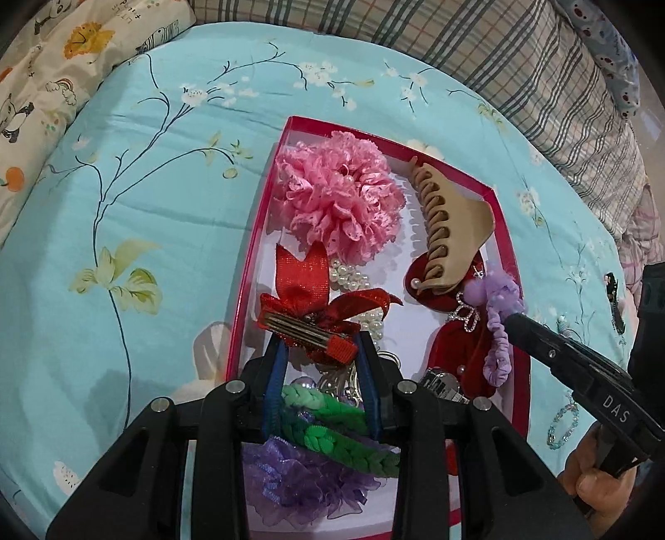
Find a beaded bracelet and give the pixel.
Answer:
(563, 422)

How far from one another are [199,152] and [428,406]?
0.208 m

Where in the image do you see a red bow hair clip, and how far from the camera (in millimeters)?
[310,310], 111 millimeters

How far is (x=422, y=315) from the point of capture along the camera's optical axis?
16.4 cm

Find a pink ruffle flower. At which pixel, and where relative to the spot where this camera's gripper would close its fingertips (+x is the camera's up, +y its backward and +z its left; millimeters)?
[339,195], offset (76, -4, -11)

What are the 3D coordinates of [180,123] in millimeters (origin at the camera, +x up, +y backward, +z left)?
(126, -167, 118)

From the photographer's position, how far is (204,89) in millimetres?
177

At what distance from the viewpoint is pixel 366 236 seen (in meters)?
0.140

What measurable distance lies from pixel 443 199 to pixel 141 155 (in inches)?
9.45

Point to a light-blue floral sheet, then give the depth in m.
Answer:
(146, 249), 0.131 m

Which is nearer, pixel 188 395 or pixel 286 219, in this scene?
pixel 188 395

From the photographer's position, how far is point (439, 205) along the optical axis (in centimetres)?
17.2

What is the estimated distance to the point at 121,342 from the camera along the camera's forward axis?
10.8 cm

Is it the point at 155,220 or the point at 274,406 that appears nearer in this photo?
the point at 274,406

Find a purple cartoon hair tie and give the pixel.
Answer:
(499, 308)

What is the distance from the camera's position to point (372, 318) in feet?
0.478

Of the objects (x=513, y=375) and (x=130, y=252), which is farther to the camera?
(x=513, y=375)

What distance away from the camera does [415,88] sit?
0.780 ft

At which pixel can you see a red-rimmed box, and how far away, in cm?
[505, 233], 19.1 cm

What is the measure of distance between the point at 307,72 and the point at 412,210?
181 millimetres

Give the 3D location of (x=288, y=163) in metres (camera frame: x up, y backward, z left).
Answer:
(0.064, -0.140, 0.019)

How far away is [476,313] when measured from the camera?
156 millimetres

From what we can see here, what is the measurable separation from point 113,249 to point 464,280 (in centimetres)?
23.9
